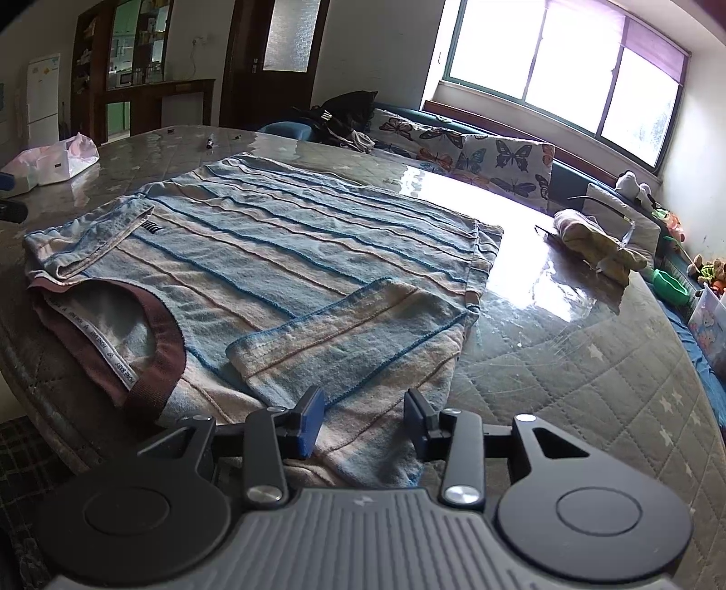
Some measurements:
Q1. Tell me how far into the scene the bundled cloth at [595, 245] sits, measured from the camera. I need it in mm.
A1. 422 mm.

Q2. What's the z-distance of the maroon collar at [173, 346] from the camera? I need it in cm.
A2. 17.4 cm.

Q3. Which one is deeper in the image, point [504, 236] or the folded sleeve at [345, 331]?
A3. Point [504, 236].

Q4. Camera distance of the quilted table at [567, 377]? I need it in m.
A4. 0.231 m.

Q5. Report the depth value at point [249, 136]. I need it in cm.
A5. 67.0 cm.

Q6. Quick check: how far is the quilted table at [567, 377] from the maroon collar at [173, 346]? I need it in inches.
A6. 11.1 in.

